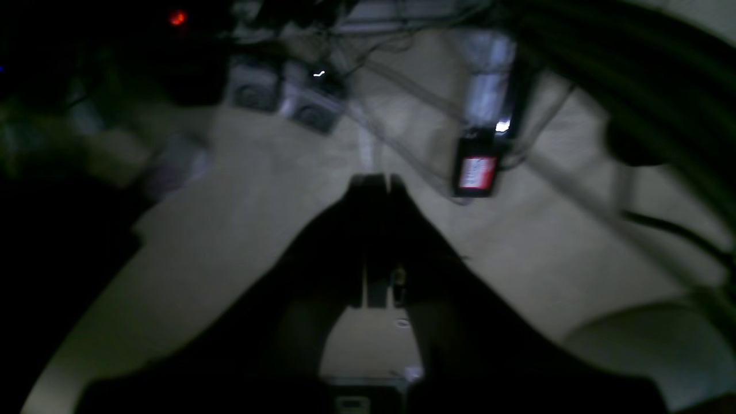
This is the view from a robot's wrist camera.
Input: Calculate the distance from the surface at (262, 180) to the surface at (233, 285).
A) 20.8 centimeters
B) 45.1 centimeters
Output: B
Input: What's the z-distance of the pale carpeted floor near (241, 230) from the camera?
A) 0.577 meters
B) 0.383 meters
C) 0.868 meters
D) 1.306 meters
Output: C
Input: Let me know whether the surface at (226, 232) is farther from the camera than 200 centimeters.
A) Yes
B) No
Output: B
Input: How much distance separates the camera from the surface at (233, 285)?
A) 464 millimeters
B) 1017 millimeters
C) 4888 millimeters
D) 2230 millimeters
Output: B
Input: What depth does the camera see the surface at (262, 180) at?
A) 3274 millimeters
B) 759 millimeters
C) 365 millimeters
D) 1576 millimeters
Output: B
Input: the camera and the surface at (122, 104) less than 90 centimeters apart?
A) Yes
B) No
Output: A
